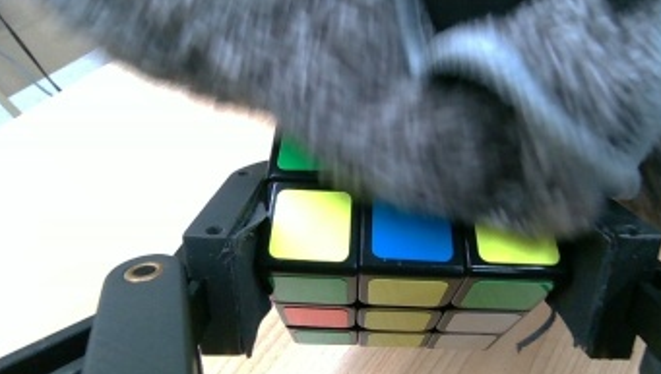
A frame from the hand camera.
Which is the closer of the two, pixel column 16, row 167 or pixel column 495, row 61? pixel column 495, row 61
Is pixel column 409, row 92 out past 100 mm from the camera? no
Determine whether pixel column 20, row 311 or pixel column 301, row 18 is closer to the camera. pixel column 301, row 18
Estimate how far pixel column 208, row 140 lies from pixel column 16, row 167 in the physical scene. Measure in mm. roughly 173 mm
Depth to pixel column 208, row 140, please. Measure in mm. roughly 312 mm
